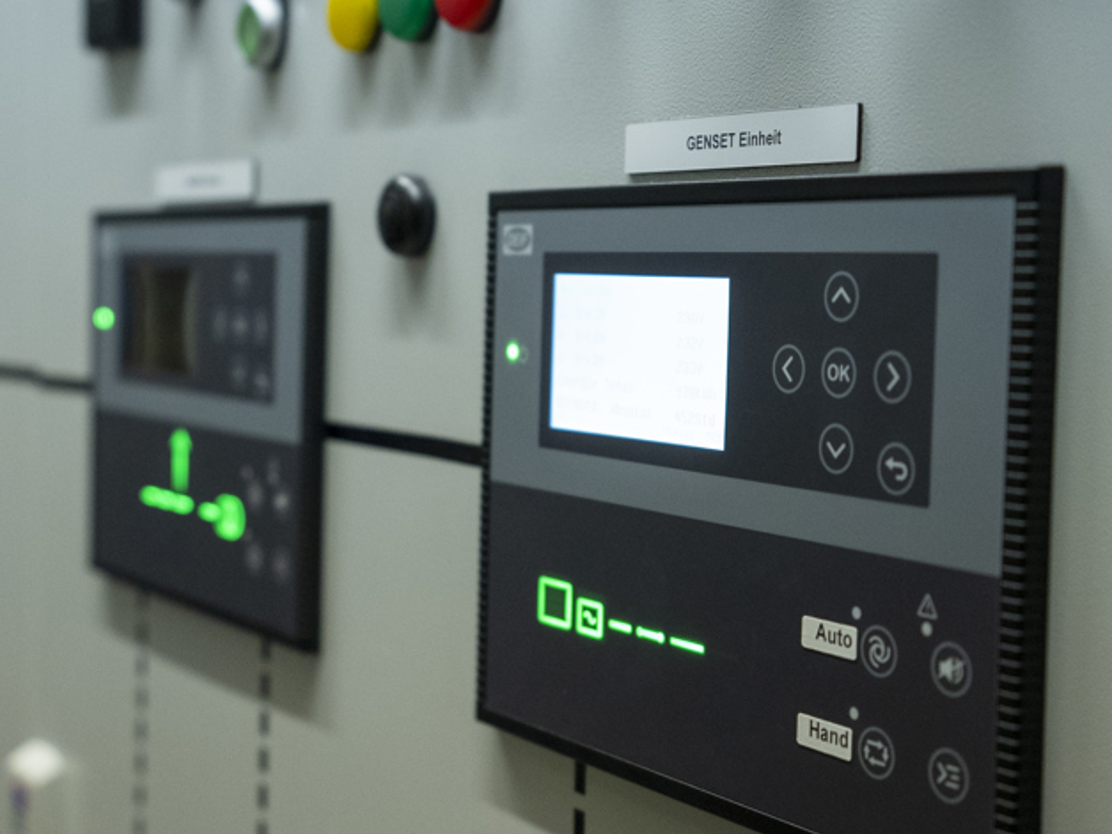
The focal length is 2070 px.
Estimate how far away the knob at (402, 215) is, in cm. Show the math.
Edge pixels: (406, 173), (406, 258)
Physical span ≈ 2.9 cm
Span in pixels = 258 − 173 = 85 px
Depth = focal length × physical span / span in pixels = 2070 × 2.9 / 85 = 70.6 cm
